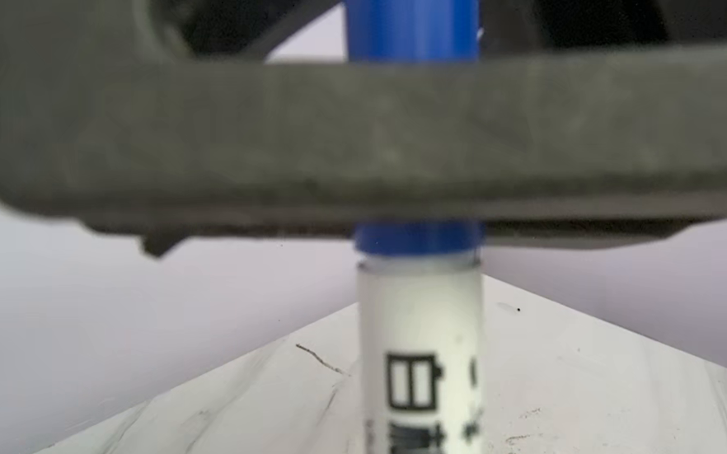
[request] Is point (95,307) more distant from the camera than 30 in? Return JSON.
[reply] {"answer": false}
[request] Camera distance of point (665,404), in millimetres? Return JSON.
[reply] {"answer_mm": 459}
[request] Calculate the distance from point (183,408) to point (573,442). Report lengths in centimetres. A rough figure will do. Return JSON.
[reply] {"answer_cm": 33}
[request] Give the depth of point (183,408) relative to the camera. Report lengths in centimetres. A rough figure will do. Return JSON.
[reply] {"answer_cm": 48}
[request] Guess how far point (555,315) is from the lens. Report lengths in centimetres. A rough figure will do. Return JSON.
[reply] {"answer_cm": 61}
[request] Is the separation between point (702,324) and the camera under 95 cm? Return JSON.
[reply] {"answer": true}
